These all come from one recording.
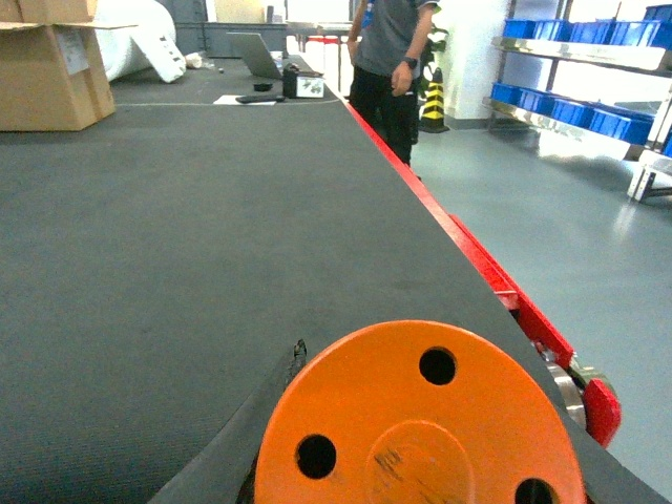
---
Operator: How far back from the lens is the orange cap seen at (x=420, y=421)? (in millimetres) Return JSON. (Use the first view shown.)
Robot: {"answer_mm": 67}
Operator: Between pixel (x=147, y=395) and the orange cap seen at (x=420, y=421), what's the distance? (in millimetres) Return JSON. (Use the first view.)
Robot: {"answer_mm": 366}
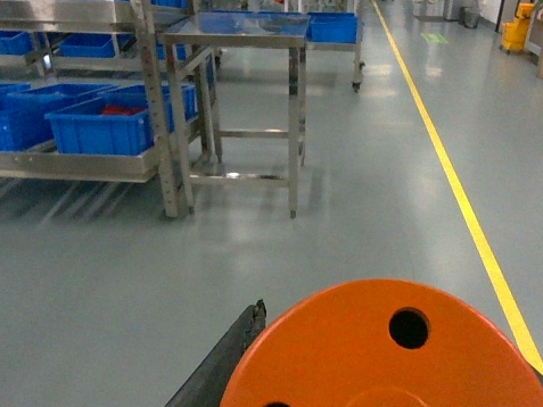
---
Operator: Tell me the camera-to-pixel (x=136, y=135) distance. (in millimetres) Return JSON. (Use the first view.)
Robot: {"answer_mm": 1112}
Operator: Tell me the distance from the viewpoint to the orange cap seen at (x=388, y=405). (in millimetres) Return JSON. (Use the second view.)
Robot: {"answer_mm": 64}
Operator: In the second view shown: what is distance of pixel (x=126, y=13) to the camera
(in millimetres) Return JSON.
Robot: {"answer_mm": 1602}
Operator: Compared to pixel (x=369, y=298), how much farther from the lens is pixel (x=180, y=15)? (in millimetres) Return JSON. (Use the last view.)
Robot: {"answer_mm": 1997}
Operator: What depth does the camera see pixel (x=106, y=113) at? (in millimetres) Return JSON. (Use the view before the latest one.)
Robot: {"answer_mm": 1274}
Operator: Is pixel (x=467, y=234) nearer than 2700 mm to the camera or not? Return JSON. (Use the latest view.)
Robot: {"answer": true}
